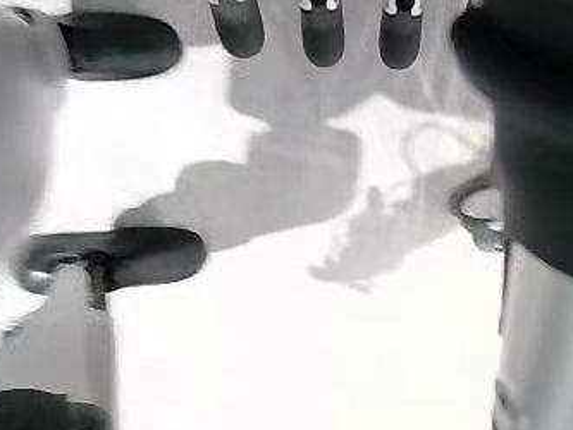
### For this image, determine the depth of the spot at pixel (x=477, y=136). I need it in cm. A rough figure will do.
69 cm.

### what's the real distance the spot at pixel (x=66, y=18) to the spot at pixel (x=310, y=243)
I need it in cm. A rough figure will do.
37 cm.

### Checking: how far is the spot at pixel (x=394, y=74) from my camera right now? I need it in cm. A rough figure will do.
65 cm.

